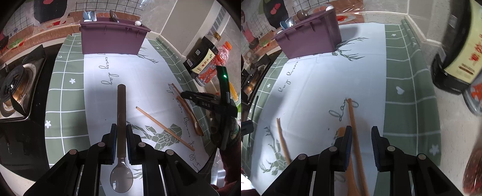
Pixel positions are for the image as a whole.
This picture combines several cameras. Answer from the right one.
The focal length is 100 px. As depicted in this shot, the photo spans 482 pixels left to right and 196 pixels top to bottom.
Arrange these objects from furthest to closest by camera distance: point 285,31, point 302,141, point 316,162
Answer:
point 285,31 → point 302,141 → point 316,162

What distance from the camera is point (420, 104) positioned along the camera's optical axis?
0.435ft

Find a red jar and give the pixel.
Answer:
(476, 173)

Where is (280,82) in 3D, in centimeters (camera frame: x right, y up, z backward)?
(-22.1, 4.7, -21.8)

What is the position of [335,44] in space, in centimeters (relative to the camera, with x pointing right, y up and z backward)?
(-6.6, 13.8, -23.5)

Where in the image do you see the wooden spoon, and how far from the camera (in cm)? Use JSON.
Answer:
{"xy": [351, 190], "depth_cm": 9.5}

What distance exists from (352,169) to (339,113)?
8.4 centimetres

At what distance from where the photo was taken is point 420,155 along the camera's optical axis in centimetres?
6.3

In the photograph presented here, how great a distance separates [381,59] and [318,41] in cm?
15.3

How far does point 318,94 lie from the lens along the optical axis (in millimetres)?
177

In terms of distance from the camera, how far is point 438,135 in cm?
9.8

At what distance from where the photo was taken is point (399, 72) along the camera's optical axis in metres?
0.177

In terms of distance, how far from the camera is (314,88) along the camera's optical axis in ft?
0.608

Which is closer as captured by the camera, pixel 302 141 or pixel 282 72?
pixel 302 141

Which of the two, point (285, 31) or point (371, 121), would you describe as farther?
point (285, 31)

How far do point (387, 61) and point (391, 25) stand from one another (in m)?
0.193

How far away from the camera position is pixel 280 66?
254 mm

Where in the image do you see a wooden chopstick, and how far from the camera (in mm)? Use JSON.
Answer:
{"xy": [353, 115], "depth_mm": 150}

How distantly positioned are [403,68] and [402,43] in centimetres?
8.7

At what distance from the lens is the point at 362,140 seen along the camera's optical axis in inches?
5.13
